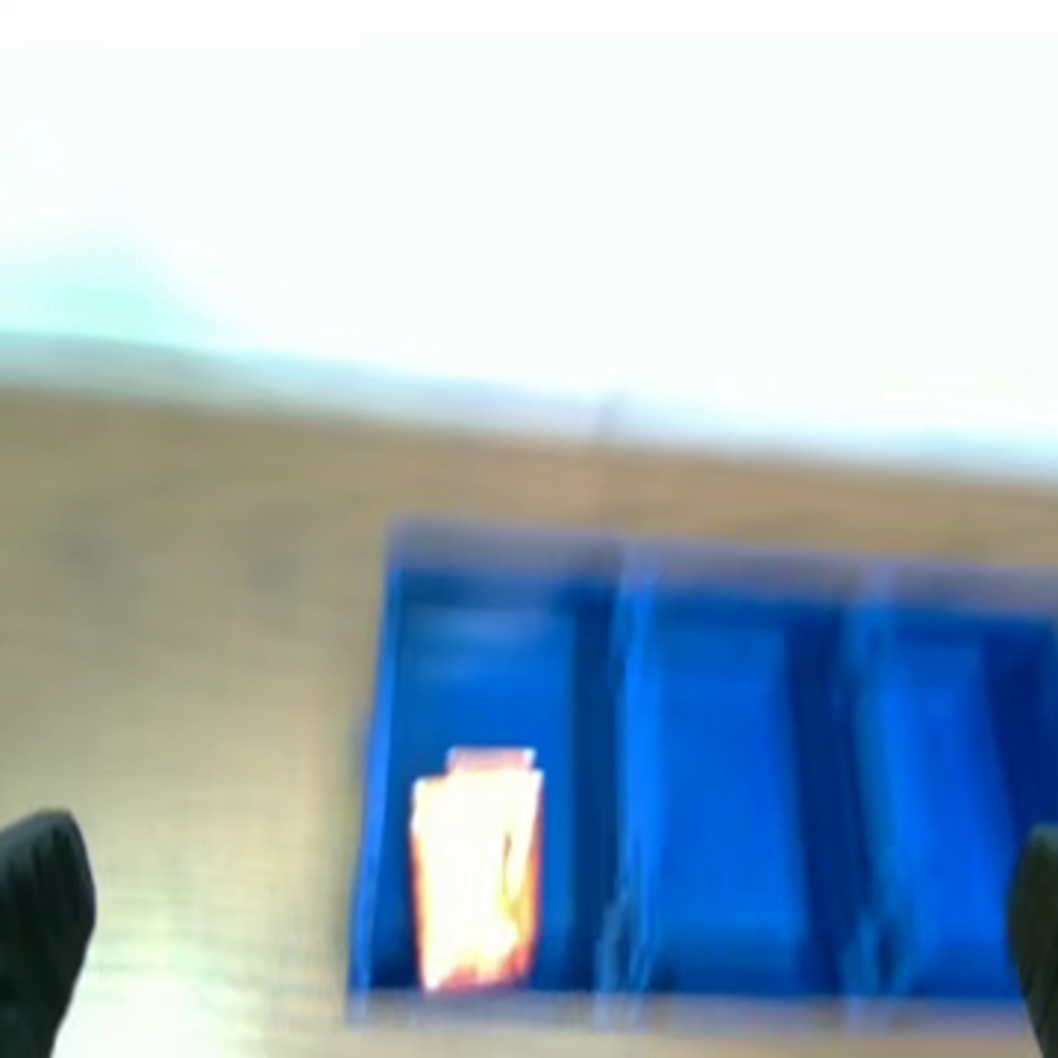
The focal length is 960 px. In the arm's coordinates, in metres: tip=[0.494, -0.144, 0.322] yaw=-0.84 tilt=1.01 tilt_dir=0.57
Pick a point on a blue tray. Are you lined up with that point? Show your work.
Blue tray: pixel (815, 721)
Spot straight below the gripper: (368, 1014)
Gap right in the image: about 0.173 m
Gap up in the image: about 0.119 m
Image right, in the arm's axes = (cos(yaw), sin(yaw)) = (cos(-0.84), sin(-0.84)) = (0.667, -0.745)
Image up, in the arm's axes = (-sin(yaw), cos(yaw)) = (0.745, 0.667)
Move = gap right * image right + gap up * image up = 0.173 * (0.667, -0.745) + 0.119 * (0.745, 0.667) = (0.204, -0.050) m
Goal = tip + move = (0.494, -0.144) + (0.204, -0.050) = (0.698, -0.194) m
Length of the move = sqrt(0.204^2 + (-0.050)^2) = 0.210 m
Lined up (within 0.02 m)? 0.210 >= 0.02, so no
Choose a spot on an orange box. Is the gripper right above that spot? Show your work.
Orange box: pixel (474, 803)
Spot straight below the gripper: (368, 1014)
Gap right in the image: about 0.030 m
Gap up in the image: about 0.074 m
Image right, in the arm's axes = (cos(yaw), sin(yaw)) = (cos(-0.84), sin(-0.84)) = (0.667, -0.745)
Image up, in the arm's axes = (-sin(yaw), cos(yaw)) = (0.745, 0.667)
Move = gap right * image right + gap up * image up = 0.030 * (0.667, -0.745) + 0.074 * (0.745, 0.667) = (0.075, 0.027) m
Goal = tip + move = (0.494, -0.144) + (0.075, 0.027) = (0.569, -0.117) m
Length of the move = sqrt(0.075^2 + 0.027^2) = 0.080 m
Lined up (within 0.02 m)? 0.080 >= 0.02, so no
